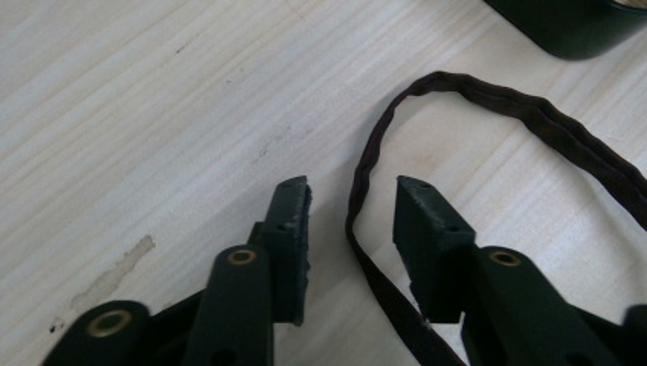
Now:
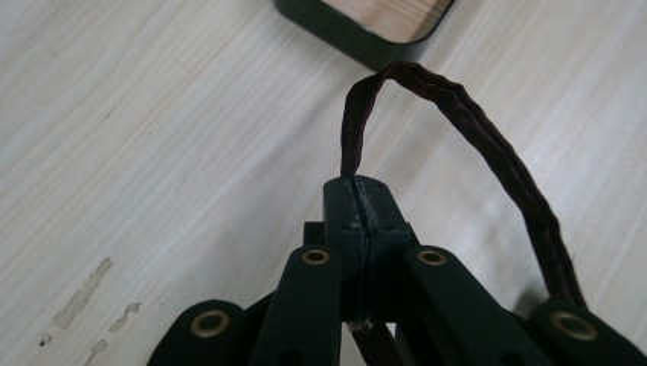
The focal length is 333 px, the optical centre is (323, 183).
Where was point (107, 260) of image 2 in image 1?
[149, 238]
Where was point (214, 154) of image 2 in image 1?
[309, 125]
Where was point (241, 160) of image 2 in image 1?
[345, 140]
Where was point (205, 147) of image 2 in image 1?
[298, 113]
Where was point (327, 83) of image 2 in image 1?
[475, 56]
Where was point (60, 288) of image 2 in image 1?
[84, 263]
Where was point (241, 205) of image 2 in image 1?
[336, 200]
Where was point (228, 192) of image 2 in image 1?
[320, 180]
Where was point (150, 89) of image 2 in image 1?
[238, 25]
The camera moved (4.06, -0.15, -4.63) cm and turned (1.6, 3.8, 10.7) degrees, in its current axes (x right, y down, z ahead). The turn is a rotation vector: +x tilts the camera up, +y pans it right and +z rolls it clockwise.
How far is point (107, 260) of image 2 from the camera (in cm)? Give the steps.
In image 1: (149, 238)
Lens distortion: small
Without the rotation = (149, 238) rotated by (-1.6, -3.8, -10.7) degrees = (134, 285)
Parallax in x = 134 - 107 = 27 px
Pixels from centre = 134 - 323 = -189 px
Depth = (focal length * move right - pixels from centre * move ahead) / parallax = (333 * 4.06 - (-189) * (-4.63)) / 27 = (1351.98 - 875.07) / 27 = 476.91 / 27 = 17.7 cm
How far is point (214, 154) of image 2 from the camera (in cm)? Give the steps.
In image 1: (309, 125)
Lens distortion: small
Without the rotation = (309, 125) rotated by (-1.6, -3.8, -10.7) degrees = (277, 140)
Parallax in x = 277 - 214 = 63 px
Pixels from centre = 277 - 323 = -46 px
Depth = (focal length * move right - pixels from centre * move ahead) / parallax = (333 * 4.06 - (-46) * (-4.63)) / 63 = (1351.98 - 212.98) / 63 = 1139 / 63 = 18.1 cm
